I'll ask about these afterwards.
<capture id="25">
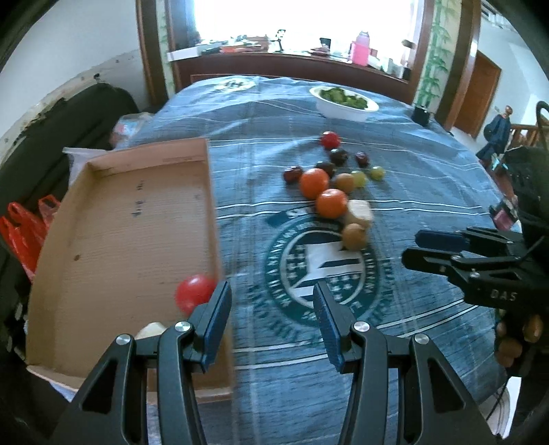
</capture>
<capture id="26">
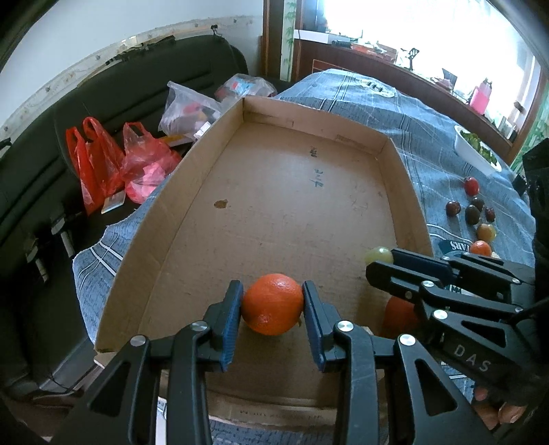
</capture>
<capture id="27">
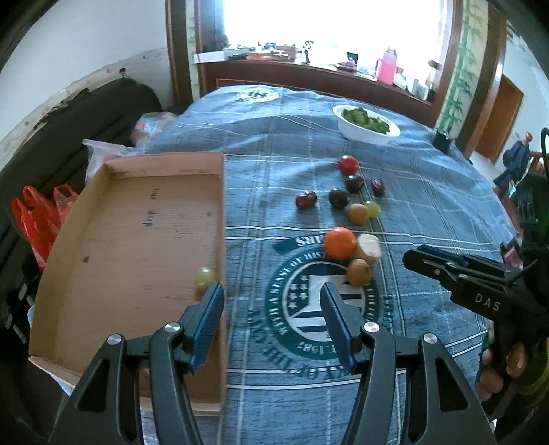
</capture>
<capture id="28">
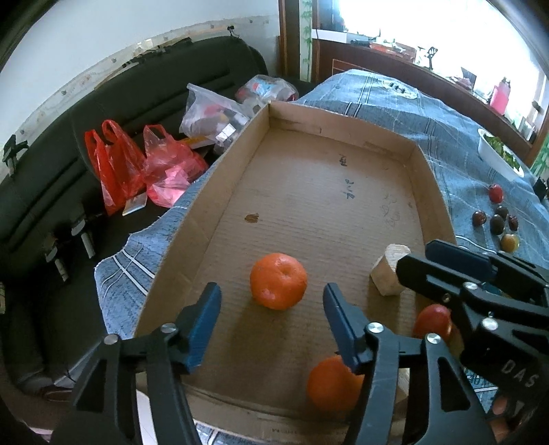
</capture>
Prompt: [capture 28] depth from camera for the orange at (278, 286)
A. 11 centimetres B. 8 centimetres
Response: A

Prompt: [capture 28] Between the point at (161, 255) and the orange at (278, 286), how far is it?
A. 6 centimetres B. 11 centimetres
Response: B

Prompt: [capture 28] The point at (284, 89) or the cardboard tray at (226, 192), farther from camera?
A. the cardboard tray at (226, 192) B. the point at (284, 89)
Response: B

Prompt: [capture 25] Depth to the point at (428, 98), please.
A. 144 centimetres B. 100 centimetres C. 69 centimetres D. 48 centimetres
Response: C

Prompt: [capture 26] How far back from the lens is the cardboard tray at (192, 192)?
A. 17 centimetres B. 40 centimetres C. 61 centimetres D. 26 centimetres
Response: A

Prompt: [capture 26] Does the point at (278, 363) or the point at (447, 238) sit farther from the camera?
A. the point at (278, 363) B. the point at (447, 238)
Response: B

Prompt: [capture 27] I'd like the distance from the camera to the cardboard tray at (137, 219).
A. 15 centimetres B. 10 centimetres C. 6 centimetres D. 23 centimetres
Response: D

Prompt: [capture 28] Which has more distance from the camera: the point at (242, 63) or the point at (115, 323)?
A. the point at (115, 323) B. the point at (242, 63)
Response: B

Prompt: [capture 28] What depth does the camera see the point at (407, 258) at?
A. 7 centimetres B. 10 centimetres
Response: B

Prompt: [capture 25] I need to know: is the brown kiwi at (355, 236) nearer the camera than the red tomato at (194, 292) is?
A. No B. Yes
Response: A

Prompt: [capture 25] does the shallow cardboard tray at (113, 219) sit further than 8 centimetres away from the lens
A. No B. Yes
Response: B

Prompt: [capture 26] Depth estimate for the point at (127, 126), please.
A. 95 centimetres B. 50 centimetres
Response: B

